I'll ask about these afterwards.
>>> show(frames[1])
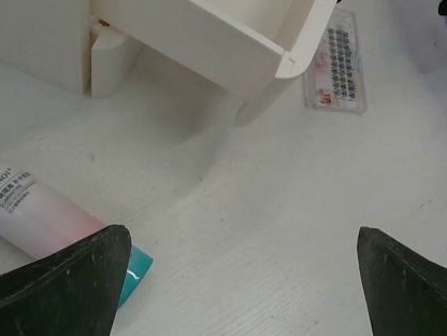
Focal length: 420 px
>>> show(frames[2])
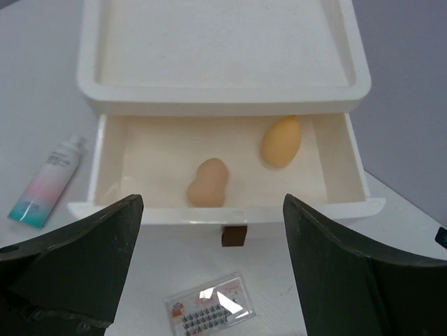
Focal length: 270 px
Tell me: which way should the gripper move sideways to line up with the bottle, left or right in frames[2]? left
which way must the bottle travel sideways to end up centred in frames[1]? right
